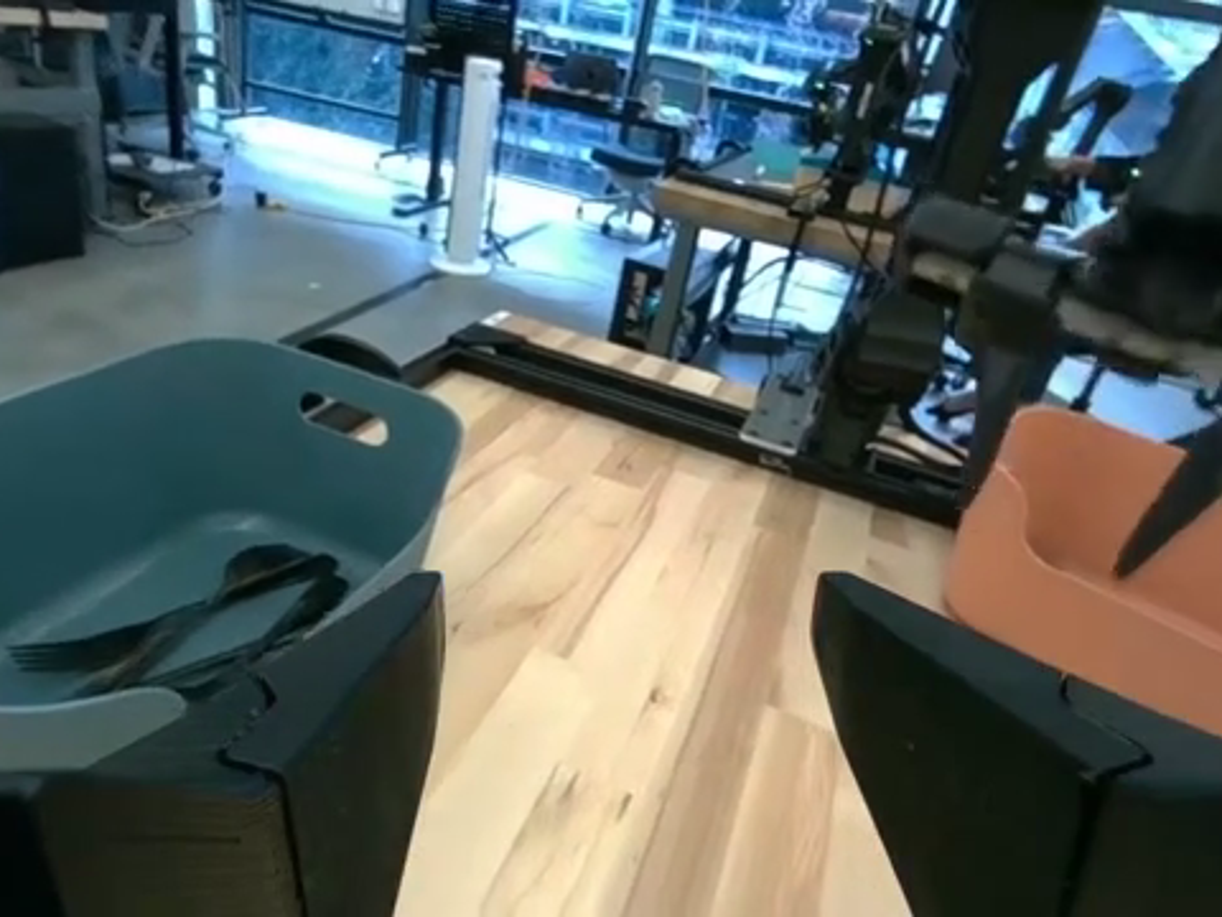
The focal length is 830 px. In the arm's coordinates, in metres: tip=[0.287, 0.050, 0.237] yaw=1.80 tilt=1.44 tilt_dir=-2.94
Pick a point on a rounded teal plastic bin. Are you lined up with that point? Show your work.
Rounded teal plastic bin: pixel (52, 513)
Spot straight below the gripper: below the image
Error right in the image: about -0.231 m
Error up in the image: about 0.260 m
Image right, in the arm's axes = (cos(yaw), sin(yaw)) = (cos(1.80), sin(1.80)) = (-0.227, 0.974)
Image up, in the arm's axes = (-sin(yaw), cos(yaw)) = (-0.974, -0.227)
Move = error right * image right + error up * image up = -0.231 * (-0.227, 0.974) + 0.260 * (-0.974, -0.227) = (-0.201, -0.284) m
Target = tip + move = (0.287, 0.050) + (-0.201, -0.284) = (0.086, -0.234) m
Length of the move = sqrt((-0.201)^2 + (-0.284)^2) = 0.348 m
Lined up (within 0.02 m)? 0.348 >= 0.02, so no
